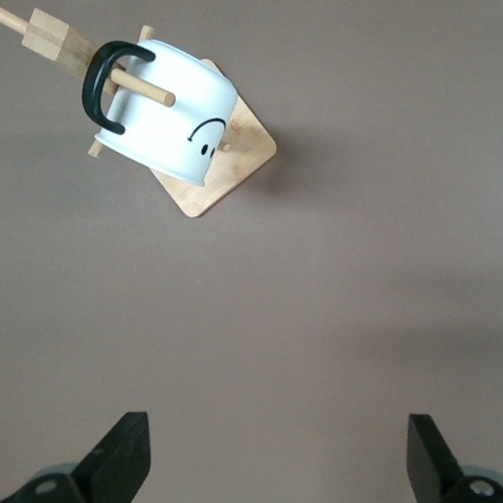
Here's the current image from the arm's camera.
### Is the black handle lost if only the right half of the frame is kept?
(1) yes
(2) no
1

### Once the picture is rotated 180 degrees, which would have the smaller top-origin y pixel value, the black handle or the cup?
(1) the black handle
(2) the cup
2

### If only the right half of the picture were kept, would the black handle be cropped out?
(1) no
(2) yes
2

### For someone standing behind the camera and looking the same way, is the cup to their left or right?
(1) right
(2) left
2

